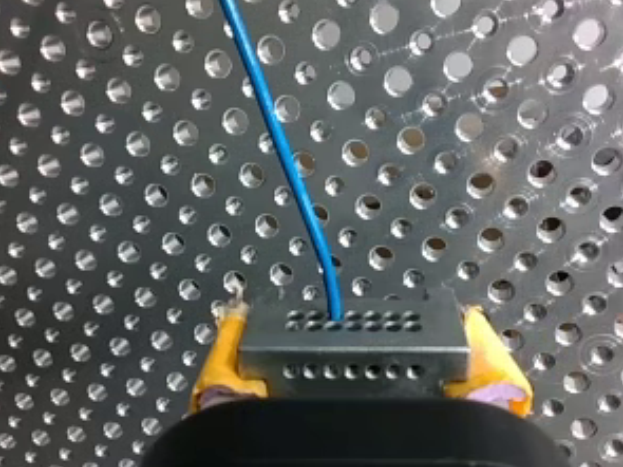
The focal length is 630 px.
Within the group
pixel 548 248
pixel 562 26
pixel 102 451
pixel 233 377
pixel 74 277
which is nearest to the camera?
pixel 233 377

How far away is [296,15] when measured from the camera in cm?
21.3

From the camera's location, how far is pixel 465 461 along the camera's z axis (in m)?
0.078

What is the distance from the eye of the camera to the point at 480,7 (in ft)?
0.650

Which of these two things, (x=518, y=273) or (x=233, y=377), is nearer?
(x=233, y=377)

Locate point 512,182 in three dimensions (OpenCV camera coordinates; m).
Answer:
(0.068, -0.017, 0.213)

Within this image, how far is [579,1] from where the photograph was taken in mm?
191

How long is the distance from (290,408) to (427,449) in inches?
0.73

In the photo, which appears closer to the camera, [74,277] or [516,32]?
[516,32]

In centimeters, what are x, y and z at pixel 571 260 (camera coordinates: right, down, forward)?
(9.0, 1.0, 21.7)

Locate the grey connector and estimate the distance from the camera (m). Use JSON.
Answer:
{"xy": [353, 358], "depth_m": 0.112}

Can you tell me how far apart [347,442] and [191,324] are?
19.3 centimetres

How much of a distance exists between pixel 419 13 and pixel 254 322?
0.127 m

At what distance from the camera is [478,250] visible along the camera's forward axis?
223 millimetres

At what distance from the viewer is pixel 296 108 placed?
22.3 centimetres

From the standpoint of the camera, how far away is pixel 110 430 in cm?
29.6

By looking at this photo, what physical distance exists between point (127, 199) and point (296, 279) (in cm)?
7.3

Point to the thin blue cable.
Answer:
(281, 155)

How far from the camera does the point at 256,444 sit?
79 mm
